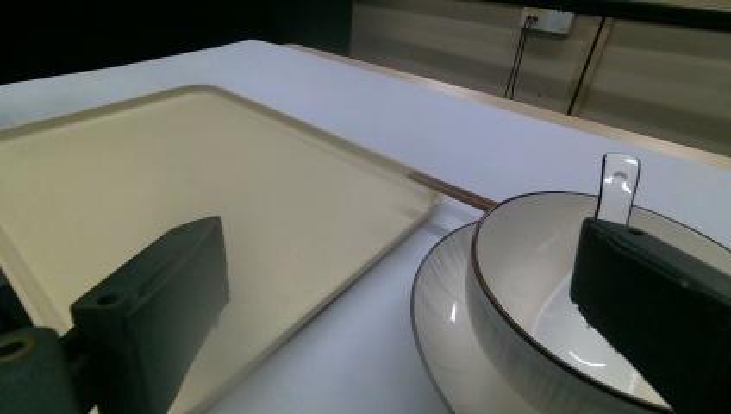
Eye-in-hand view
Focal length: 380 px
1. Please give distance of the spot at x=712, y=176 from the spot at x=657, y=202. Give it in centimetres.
9.7
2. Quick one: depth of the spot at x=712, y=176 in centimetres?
35.9
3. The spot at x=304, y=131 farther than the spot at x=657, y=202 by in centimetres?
7.7
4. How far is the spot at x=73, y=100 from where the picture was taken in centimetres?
46.2
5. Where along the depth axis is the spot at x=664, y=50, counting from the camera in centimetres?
116.0
